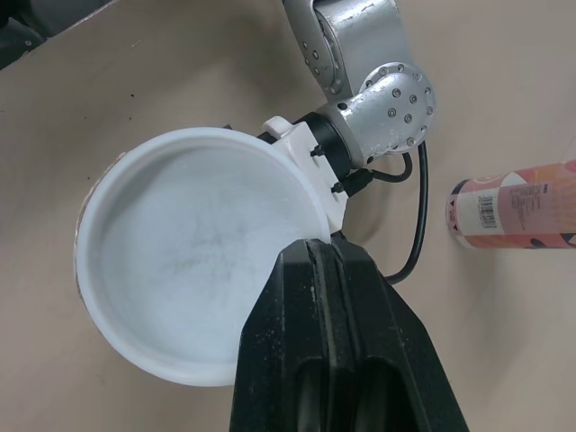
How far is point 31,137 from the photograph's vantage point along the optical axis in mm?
210

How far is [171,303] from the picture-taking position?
99 mm

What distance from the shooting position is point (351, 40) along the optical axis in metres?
0.211

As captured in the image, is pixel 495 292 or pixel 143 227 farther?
pixel 495 292

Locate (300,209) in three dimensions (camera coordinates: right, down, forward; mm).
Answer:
(3, -2, 100)

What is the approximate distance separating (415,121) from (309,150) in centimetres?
9.1

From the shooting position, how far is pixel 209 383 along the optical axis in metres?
0.091

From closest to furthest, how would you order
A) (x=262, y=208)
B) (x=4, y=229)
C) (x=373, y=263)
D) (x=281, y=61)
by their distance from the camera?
(x=373, y=263) → (x=262, y=208) → (x=4, y=229) → (x=281, y=61)

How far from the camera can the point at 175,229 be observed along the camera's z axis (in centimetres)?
10.1

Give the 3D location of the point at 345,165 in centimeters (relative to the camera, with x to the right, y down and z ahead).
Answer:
(3.6, -3.3, 23.2)

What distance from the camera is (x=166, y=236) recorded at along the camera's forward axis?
0.100m

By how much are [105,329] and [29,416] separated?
0.173 m

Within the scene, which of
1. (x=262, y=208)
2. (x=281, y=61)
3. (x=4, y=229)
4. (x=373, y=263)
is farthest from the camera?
(x=281, y=61)

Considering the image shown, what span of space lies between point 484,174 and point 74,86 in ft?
1.223

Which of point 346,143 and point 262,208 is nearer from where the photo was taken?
point 262,208

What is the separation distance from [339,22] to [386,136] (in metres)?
0.074

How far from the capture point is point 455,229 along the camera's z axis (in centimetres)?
33.8

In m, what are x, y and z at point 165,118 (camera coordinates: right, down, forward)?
(-0.086, -0.067, 0.242)

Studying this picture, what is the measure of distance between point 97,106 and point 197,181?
0.565ft

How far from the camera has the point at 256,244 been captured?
0.346 ft

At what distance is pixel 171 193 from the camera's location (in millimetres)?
98

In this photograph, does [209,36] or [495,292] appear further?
[495,292]

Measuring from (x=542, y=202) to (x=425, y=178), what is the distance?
0.094 metres
